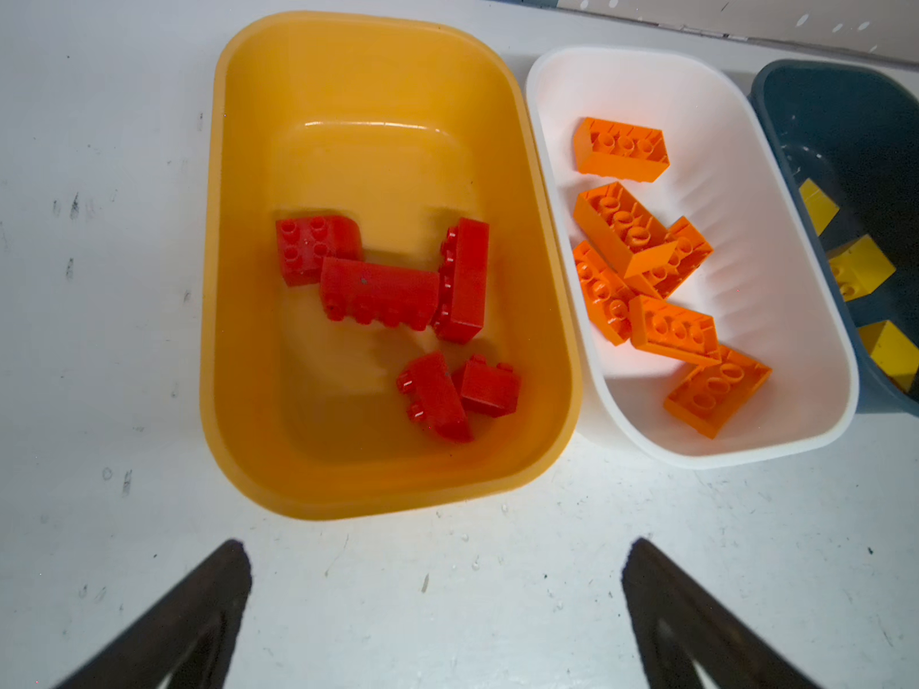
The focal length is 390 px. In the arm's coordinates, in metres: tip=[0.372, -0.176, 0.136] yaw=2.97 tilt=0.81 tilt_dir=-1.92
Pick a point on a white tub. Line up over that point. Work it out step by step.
White tub: at (759, 285)
Where the gripper would land: (388, 514)
Offset right in the picture ≈ 0.236 m
Offset up in the picture ≈ 0.128 m
Picture right, in the arm's axes = (cos(yaw), sin(yaw)) = (cos(2.97), sin(2.97)) = (-0.985, 0.171)
Picture up, in the arm's axes = (-sin(yaw), cos(yaw)) = (-0.171, -0.985)
Move = offset right × picture right + offset up × picture up = 0.236 × (-0.985, 0.171) + 0.128 × (-0.171, -0.985) = (-0.254, -0.086) m
Target = tip + move = (0.372, -0.176) + (-0.254, -0.086) = (0.118, -0.262) m
Length of the move = √((-0.254)² + (-0.086)²) = 0.268 m
Lined up before moving (within 0.02 m)? 0.268 ≥ 0.02, so no
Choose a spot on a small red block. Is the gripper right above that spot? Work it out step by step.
Small red block: at (487, 386)
Where the gripper would land: (388, 514)
Offset right in the picture ≈ 0.047 m
Offset up in the picture ≈ 0.060 m
Picture right, in the arm's axes = (cos(yaw), sin(yaw)) = (cos(2.97), sin(2.97)) = (-0.985, 0.171)
Picture up, in the arm's axes = (-sin(yaw), cos(yaw)) = (-0.171, -0.985)
Move = offset right × picture right + offset up × picture up = 0.047 × (-0.985, 0.171) + 0.060 × (-0.171, -0.985) = (-0.057, -0.051) m
Target = tip + move = (0.372, -0.176) + (-0.057, -0.051) = (0.315, -0.227) m
Length of the move = √((-0.057)² + (-0.051)²) = 0.076 m
Lined up (within 0.02 m)? 0.076 ≥ 0.02, so no
